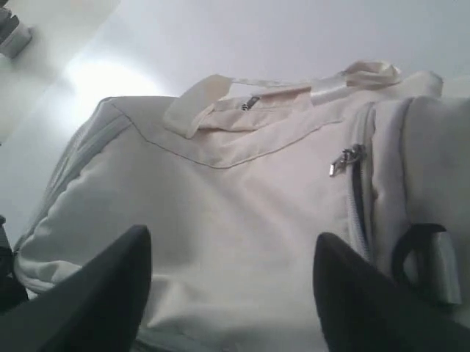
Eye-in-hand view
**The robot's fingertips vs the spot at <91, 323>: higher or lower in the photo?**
Higher.

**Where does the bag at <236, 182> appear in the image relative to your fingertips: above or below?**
Above.

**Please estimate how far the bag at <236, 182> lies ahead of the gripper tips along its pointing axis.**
About 0.250 metres.

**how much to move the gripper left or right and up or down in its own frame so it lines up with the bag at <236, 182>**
0.005 metres to the right, then 0.083 metres down.

